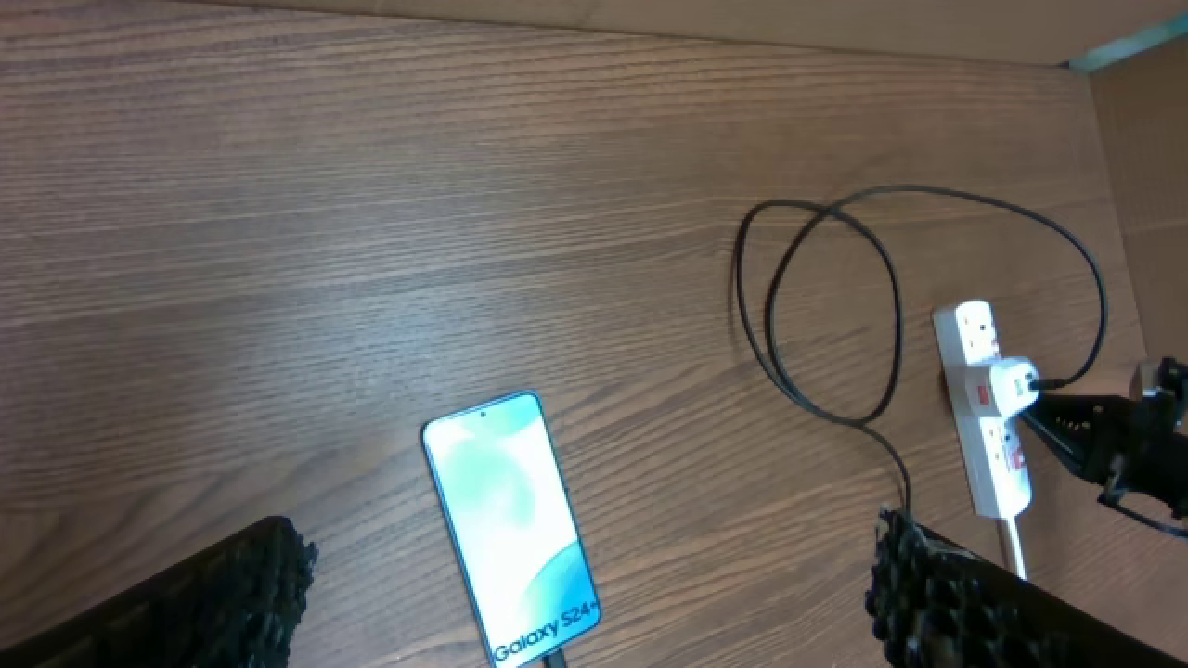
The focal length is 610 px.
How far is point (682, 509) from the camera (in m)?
0.434
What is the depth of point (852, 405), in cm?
52.2
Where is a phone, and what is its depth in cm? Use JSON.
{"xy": [489, 446], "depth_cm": 36.7}
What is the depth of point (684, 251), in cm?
45.9
